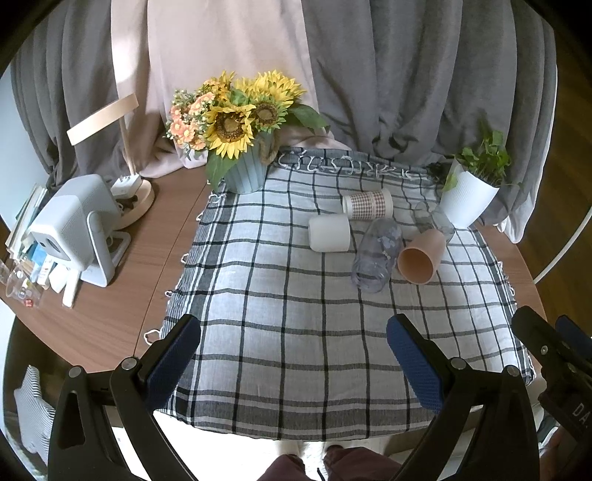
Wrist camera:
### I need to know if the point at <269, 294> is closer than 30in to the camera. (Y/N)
Y

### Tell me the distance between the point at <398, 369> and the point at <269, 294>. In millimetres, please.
~233mm

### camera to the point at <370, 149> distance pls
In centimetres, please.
~55.5cm

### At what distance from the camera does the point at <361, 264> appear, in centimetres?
~33.7cm

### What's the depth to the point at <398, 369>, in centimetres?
~27.6cm

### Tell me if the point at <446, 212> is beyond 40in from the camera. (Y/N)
N

